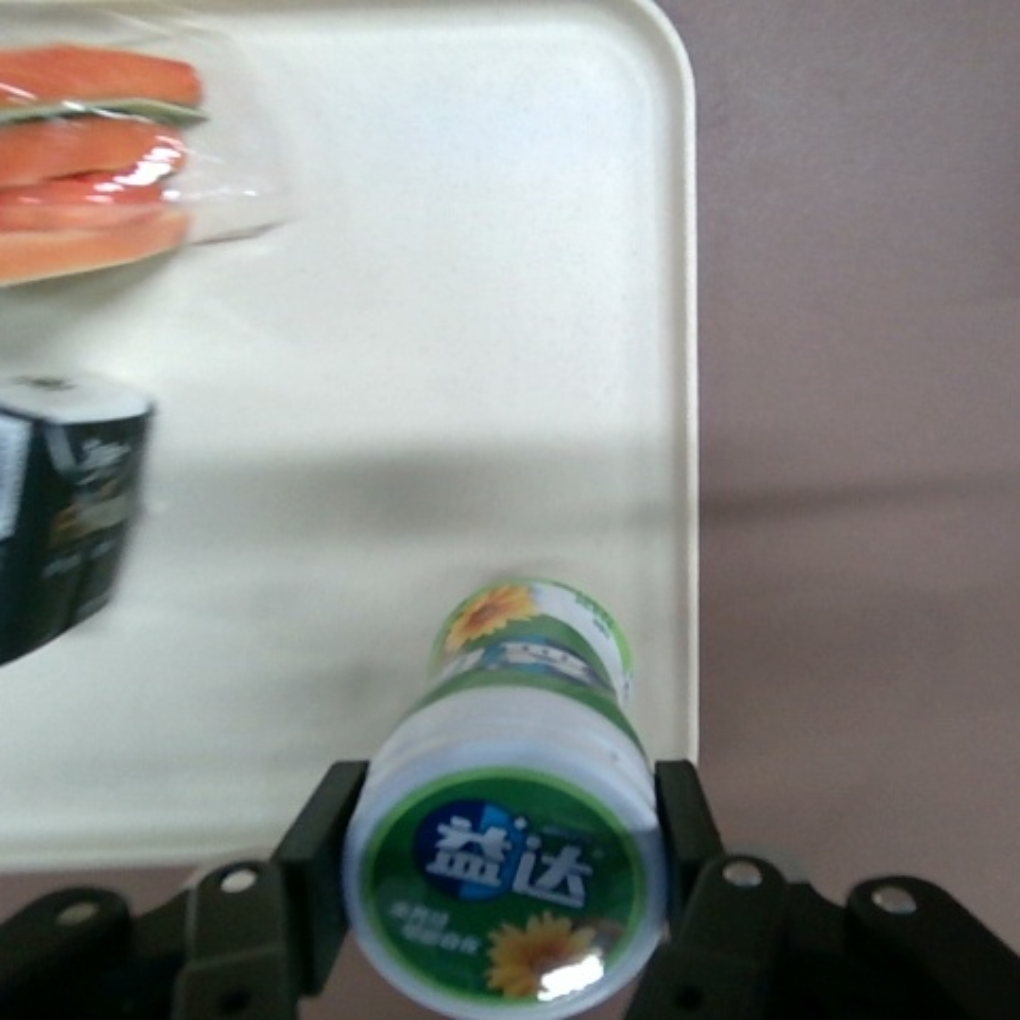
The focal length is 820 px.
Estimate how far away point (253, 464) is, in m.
0.26
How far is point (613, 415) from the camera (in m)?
0.26
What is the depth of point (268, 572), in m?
0.27
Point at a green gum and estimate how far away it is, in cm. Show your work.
Location: (511, 859)
Edge pixels: (347, 832), (653, 779)
Apparent span = √((653 - 347)² + (832 - 779)²) = 311 px
Actual span ≈ 4.9 cm
Depth = focal length × actual span / apparent span = 820 × 4.9 / 311 = 12.9 cm
